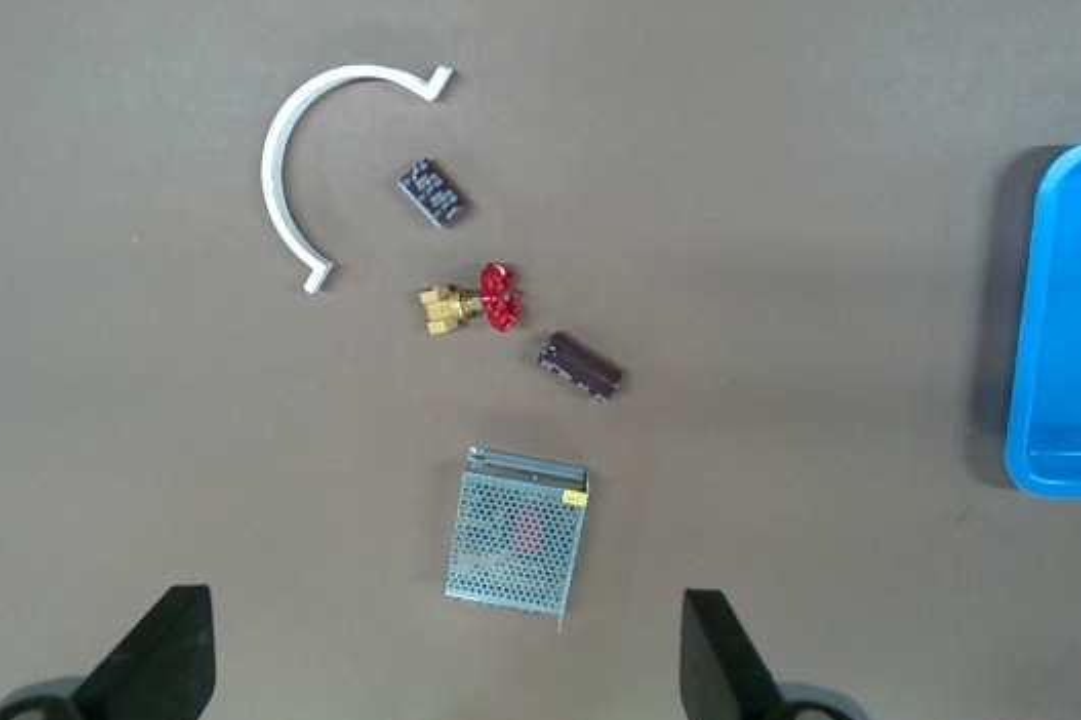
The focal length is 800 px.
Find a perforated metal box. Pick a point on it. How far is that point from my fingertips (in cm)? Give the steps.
Where the fingertips would meet: at (446, 633), depth ≈ 16.4 cm
Perforated metal box: at (519, 503), depth ≈ 63.0 cm
Forward = object depth - fingertip depth = 63.0 - 16.4 = 46.6 cm
Right of the fingertips ≈ 2.9 cm
Down from the fingertips ≈ 7.3 cm
Total distance = √(forward² + right² + down²) = √(46.6² + 2.9² + 7.3²) = 47.3 cm
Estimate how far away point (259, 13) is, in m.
0.598
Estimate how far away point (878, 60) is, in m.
0.570
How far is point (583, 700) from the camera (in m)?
0.700
